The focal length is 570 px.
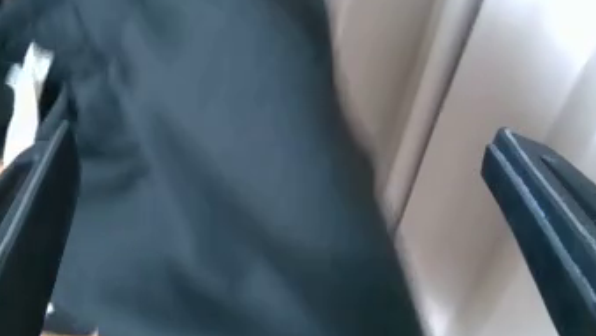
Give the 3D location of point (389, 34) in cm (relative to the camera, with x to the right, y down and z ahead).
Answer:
(13.8, -20.7, 89.5)

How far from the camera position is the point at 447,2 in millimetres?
756

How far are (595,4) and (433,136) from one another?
28.1cm

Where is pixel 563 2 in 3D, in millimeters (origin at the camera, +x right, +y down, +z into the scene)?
(296, -186, 666)

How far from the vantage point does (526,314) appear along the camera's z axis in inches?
34.34

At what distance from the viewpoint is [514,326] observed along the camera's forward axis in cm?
90.3

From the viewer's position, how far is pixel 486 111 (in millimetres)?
801

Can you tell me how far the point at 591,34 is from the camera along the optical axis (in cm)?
66.9

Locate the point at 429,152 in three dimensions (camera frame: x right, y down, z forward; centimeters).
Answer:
(19.7, -2.4, 88.4)

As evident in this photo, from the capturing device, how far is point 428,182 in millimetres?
918

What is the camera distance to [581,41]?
0.680 metres

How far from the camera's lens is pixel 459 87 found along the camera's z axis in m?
0.798

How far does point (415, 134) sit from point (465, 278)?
0.297 meters

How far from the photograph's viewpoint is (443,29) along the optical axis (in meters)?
0.777
